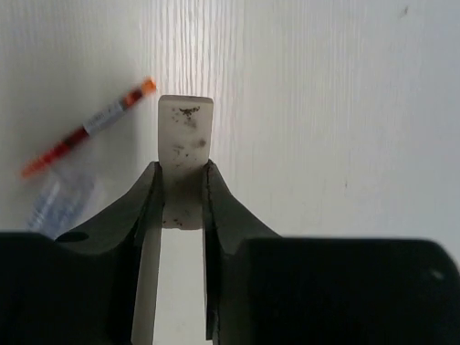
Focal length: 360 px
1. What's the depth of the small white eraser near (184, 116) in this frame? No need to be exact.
13 centimeters.
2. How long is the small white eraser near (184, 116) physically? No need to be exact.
5 centimeters.
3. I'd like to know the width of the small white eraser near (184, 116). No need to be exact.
2 centimeters.
